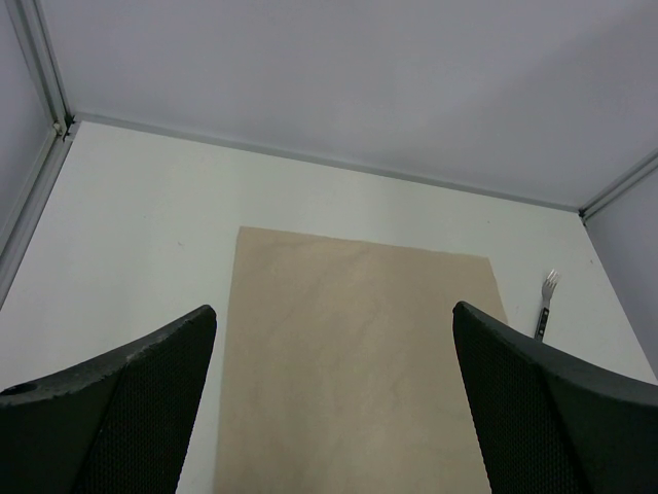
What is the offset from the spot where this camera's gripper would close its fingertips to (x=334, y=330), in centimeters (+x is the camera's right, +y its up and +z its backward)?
(0.1, -10.6, -48.1)

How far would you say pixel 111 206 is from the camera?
2.071 ft

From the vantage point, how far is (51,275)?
548 mm

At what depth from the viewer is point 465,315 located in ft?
0.441

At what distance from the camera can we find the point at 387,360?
0.630m

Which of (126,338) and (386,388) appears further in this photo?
(386,388)

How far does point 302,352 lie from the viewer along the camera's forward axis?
596 millimetres

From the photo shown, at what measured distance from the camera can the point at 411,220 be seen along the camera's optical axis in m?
0.811

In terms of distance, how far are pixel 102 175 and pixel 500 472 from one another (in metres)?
0.721

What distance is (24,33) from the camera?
1.943 ft

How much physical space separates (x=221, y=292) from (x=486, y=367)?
1.773 ft

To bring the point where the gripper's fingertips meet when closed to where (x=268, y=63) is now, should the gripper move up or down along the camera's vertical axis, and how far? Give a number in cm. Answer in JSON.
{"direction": "up", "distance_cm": 32.8}

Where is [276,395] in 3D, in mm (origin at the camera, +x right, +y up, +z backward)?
(-80, -198, -552)

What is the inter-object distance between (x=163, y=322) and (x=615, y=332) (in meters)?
0.858

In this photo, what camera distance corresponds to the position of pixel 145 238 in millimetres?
619

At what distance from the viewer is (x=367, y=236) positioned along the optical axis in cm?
75.3

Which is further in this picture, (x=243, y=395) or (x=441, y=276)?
(x=441, y=276)

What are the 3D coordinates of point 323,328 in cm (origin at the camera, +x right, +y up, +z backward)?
(-1.8, -12.1, -62.6)

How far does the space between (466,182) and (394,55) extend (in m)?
0.380

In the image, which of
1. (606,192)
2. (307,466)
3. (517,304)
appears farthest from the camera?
(606,192)

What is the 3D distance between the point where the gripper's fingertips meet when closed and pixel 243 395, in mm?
444

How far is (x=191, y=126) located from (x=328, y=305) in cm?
43.0

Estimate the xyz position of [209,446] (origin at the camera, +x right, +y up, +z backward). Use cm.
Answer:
(-15.5, -24.1, -49.5)

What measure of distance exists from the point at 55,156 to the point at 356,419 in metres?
0.663

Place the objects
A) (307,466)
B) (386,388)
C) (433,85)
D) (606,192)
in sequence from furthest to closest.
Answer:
(606,192), (433,85), (386,388), (307,466)

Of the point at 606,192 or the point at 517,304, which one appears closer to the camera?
the point at 517,304

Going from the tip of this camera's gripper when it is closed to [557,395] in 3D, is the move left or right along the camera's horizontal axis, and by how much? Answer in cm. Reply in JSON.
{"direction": "right", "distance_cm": 4.4}
